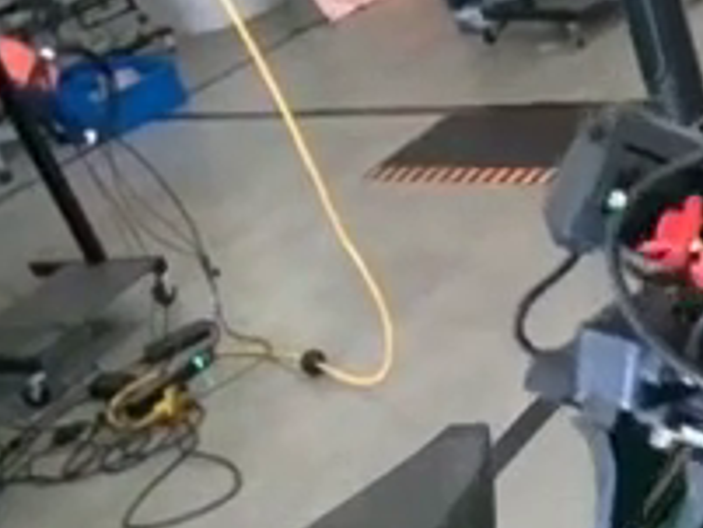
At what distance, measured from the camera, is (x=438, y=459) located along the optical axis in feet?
0.32

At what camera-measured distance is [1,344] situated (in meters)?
3.64

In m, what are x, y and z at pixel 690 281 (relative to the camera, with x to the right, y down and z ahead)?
(0.167, 0.009, 0.540)

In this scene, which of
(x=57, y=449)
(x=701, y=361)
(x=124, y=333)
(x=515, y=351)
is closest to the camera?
(x=701, y=361)

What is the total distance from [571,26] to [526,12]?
0.774 feet

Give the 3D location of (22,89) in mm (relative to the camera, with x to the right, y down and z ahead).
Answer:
(-945, -520, 3658)

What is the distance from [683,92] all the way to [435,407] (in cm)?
94.2

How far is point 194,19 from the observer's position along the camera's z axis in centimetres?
638.2

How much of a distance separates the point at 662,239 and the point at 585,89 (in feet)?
11.77

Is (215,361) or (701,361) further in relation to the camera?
(215,361)

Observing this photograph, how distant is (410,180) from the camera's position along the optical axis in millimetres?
3830

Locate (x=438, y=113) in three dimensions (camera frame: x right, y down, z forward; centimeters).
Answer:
(34.6, -57.1, 434.9)

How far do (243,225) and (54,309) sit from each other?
2.220 ft

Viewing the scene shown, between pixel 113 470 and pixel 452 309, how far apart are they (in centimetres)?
90.1

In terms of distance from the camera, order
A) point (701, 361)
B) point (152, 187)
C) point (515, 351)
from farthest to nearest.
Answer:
1. point (152, 187)
2. point (515, 351)
3. point (701, 361)

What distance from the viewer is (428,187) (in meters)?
3.71

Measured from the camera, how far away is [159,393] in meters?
3.12

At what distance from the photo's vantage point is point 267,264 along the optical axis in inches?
144.92

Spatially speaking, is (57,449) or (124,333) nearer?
(57,449)

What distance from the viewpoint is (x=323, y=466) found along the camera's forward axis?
253.4 centimetres

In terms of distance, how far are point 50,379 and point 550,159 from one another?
5.234ft

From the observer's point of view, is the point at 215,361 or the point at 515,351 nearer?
the point at 515,351

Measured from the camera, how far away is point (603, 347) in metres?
0.52
